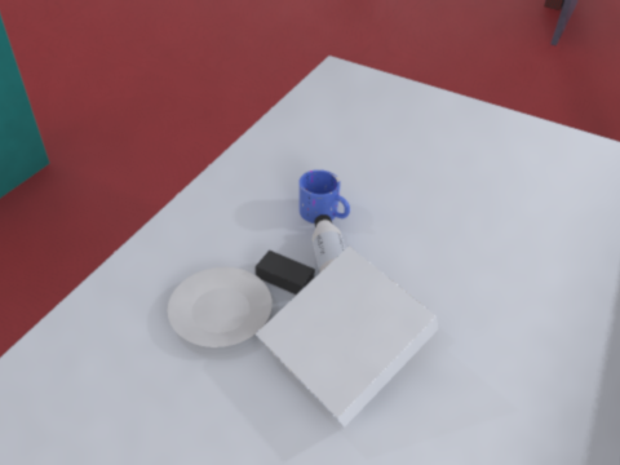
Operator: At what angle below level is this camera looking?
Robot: approx. 44 degrees
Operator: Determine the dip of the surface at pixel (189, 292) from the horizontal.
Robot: approx. 21 degrees
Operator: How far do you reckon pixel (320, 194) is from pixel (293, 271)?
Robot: approx. 15.3 centimetres
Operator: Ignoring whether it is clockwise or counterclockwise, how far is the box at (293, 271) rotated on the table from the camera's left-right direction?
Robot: approx. 29 degrees
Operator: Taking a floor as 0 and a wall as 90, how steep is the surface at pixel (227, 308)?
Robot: approx. 0 degrees
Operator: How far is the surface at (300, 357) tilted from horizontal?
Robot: approx. 21 degrees
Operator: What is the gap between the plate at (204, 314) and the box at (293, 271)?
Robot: approx. 0.7 centimetres
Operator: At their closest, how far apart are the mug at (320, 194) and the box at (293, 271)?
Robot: approx. 11.3 centimetres
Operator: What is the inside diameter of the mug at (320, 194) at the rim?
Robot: approx. 6.2 centimetres
